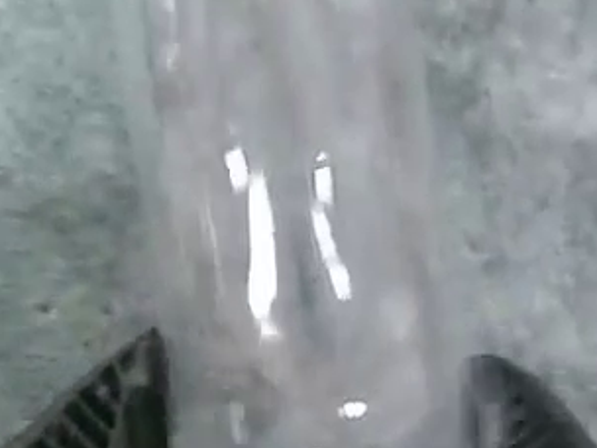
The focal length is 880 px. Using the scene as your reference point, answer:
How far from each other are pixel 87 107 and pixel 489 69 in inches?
2.76

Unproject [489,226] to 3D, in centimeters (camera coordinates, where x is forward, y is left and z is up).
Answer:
(14.9, -3.2, -0.1)

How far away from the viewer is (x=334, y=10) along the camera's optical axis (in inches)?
5.95

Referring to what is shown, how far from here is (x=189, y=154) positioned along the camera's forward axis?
5.91 inches

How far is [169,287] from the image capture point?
0.149 m

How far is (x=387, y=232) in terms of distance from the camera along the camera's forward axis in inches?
5.83

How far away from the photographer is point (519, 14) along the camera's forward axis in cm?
15.3

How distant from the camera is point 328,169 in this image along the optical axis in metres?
0.149

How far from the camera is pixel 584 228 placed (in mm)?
148

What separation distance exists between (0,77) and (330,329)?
2.84 inches

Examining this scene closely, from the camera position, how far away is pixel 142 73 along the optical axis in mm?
153

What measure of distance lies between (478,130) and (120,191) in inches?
2.44

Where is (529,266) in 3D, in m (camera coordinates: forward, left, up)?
(0.148, -0.039, -0.007)

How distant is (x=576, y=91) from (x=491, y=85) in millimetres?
14

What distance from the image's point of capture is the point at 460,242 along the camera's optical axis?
14.9 centimetres

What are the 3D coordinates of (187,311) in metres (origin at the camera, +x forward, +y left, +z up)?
(0.148, 0.019, -0.015)

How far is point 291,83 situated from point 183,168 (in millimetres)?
23
